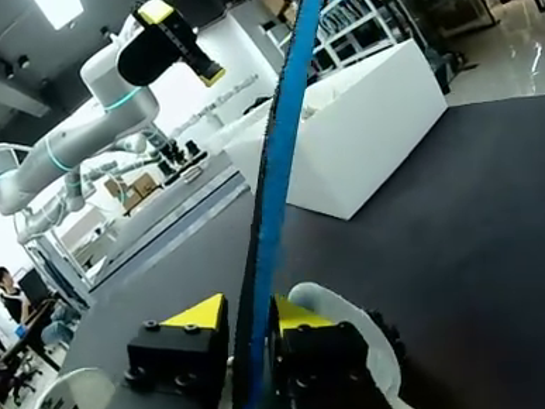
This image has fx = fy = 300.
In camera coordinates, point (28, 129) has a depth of 137.8 in.
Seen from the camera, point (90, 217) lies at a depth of 156.0 in.
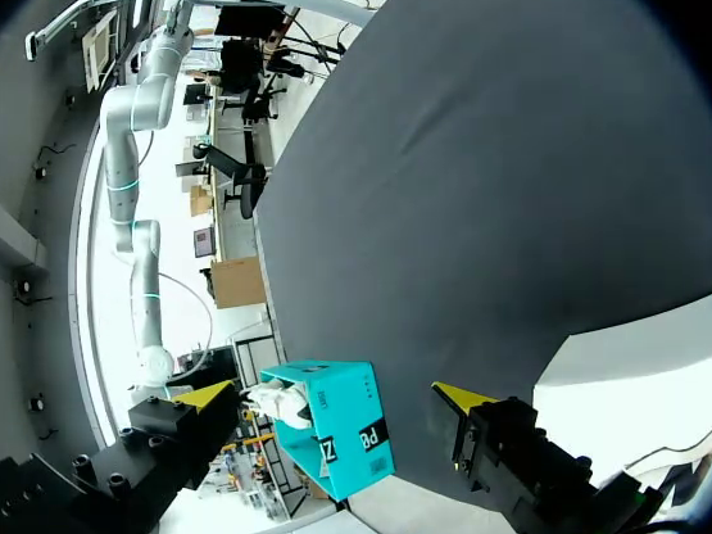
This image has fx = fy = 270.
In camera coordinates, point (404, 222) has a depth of 17.4 in.
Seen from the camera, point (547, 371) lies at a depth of 6.5 in.
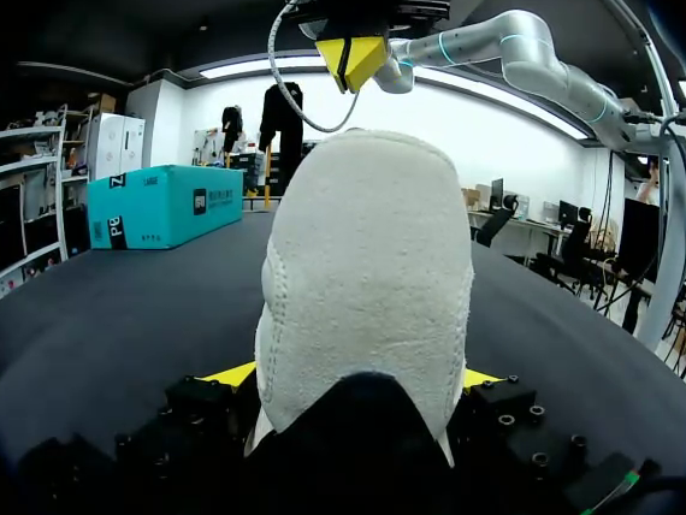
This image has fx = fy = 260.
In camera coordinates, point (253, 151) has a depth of 113.9 in.
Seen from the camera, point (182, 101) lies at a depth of 108.9 in.
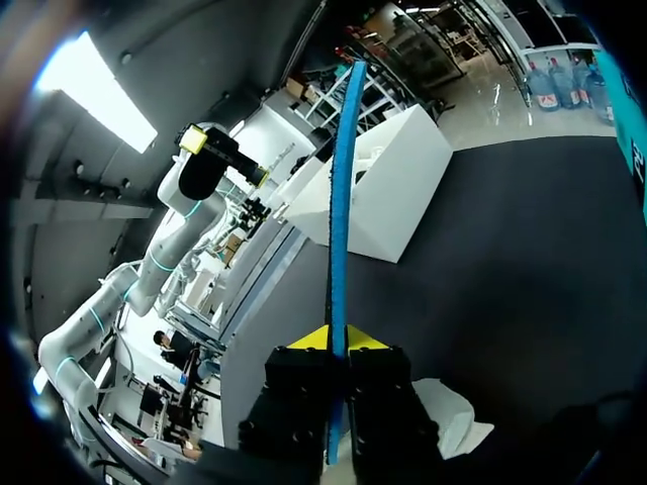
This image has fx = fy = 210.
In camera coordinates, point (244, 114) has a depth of 146.8 in.
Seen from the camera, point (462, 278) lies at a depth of 9.3 in.
